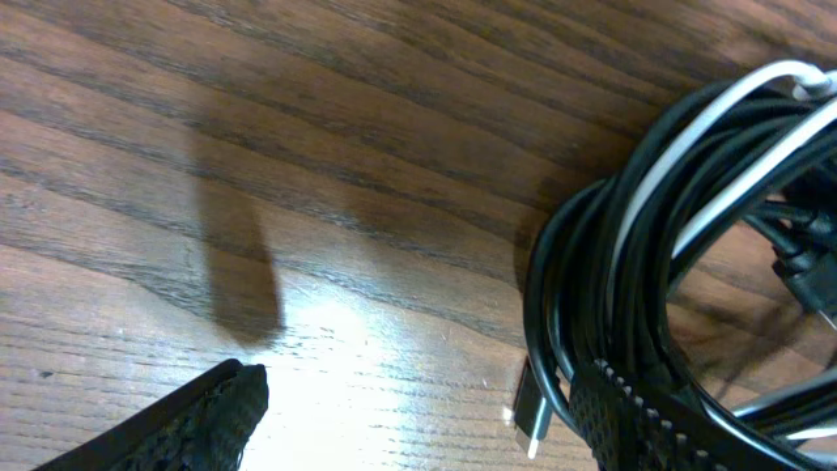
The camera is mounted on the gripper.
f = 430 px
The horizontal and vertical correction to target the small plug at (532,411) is 0.033 m to the right and 0.027 m down.
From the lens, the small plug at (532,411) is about 0.122 m away.
